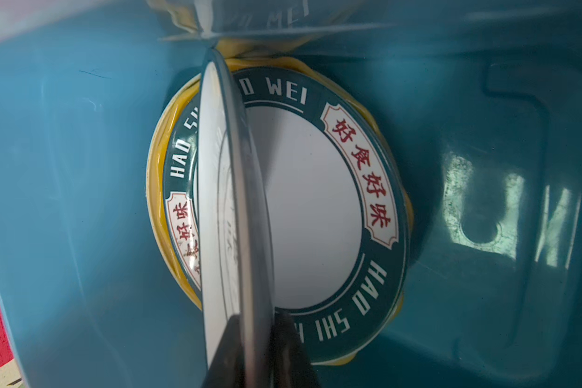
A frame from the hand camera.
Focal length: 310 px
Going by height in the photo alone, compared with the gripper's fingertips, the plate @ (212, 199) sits higher.
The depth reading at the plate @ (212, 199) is 15.5 centimeters.
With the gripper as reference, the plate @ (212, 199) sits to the left.
